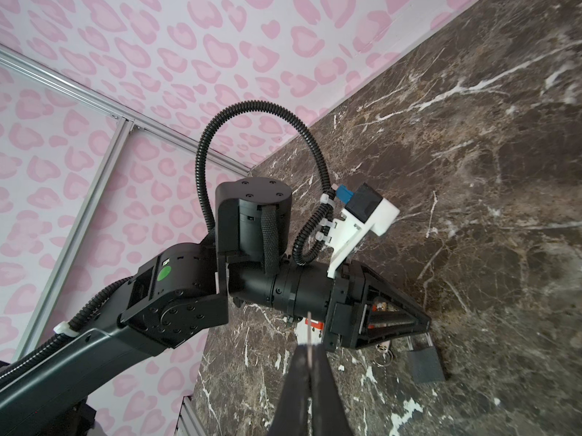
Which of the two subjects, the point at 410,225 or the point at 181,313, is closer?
the point at 181,313

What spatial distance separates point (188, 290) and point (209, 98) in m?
0.596

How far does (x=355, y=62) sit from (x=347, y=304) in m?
0.458

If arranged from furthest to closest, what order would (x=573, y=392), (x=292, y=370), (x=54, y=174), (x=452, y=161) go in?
(x=54, y=174)
(x=452, y=161)
(x=573, y=392)
(x=292, y=370)

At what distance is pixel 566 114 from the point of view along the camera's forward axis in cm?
20.3

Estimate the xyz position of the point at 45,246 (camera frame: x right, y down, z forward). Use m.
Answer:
(-0.623, 0.068, 0.675)

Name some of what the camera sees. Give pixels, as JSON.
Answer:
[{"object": "key", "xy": [308, 328]}]

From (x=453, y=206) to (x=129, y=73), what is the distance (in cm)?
78.6

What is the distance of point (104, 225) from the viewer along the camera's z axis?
74.4 cm

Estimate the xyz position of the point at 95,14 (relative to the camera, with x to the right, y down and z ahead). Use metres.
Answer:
(-0.395, -0.390, 0.531)

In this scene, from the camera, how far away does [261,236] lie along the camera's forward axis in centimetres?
21.7

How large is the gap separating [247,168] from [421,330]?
84.5 cm

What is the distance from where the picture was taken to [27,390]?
21.8cm

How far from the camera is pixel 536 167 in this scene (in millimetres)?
211

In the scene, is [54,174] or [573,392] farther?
[54,174]

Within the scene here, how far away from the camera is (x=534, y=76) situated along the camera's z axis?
0.233 m

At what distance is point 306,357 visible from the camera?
0.271ft

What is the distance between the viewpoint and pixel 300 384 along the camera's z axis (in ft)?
0.235
